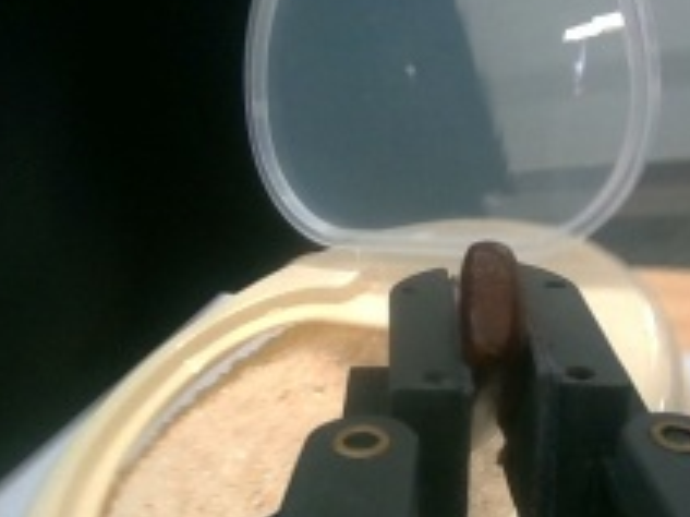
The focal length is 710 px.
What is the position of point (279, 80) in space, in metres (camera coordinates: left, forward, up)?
(0.024, 0.277, 0.068)

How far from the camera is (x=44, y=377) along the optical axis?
1209mm

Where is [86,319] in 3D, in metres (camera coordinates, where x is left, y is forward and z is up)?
(0.436, 1.256, -0.105)

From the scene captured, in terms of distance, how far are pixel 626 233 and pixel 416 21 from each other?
5.181 ft

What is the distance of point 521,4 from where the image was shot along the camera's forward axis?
0.638 ft

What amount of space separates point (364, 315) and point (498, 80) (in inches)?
3.66

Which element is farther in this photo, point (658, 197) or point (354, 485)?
point (658, 197)

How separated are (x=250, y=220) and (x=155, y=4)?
429 mm

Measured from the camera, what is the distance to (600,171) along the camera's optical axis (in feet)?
0.61

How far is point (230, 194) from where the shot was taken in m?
1.43

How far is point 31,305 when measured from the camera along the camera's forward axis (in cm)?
118.7

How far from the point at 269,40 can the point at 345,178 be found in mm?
60

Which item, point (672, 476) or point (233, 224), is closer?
point (672, 476)

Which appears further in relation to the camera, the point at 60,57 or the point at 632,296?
the point at 60,57

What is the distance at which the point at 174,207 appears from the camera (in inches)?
53.09

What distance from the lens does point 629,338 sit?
17.6cm

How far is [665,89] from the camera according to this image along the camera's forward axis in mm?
1619

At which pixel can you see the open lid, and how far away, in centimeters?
[452, 57], 21.9 centimeters
